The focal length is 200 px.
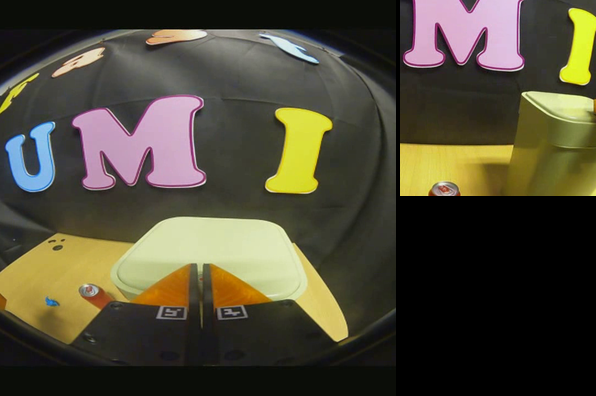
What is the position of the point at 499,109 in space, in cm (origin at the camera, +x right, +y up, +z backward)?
(0.5, -4.1, -66.1)

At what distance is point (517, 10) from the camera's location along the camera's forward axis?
1.845ft

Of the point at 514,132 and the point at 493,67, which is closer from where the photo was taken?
the point at 493,67

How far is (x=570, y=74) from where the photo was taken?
2.243 ft

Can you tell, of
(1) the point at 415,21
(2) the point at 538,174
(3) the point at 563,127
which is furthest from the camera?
(1) the point at 415,21

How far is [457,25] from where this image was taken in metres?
0.52

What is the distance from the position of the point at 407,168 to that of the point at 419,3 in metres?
0.54

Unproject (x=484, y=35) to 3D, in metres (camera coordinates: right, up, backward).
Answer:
(-0.026, 0.196, -0.555)

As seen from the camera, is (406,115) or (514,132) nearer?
(406,115)

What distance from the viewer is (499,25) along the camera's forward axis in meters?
0.56

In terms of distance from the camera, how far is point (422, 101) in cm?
57.7

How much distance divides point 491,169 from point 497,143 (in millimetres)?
135

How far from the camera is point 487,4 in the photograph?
53.0cm

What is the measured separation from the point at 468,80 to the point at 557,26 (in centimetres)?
37.6

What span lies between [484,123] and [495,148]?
0.482ft

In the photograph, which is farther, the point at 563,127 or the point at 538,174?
the point at 538,174

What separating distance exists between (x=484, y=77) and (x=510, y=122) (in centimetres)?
20.3

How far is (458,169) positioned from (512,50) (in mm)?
428

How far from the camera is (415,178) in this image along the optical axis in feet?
1.59

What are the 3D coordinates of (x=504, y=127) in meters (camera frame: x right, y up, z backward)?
(0.025, -0.112, -0.697)

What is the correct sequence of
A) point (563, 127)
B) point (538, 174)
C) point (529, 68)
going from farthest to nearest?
point (529, 68)
point (538, 174)
point (563, 127)

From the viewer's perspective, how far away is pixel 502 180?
0.55 m

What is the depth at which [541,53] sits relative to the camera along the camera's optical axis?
2.059ft
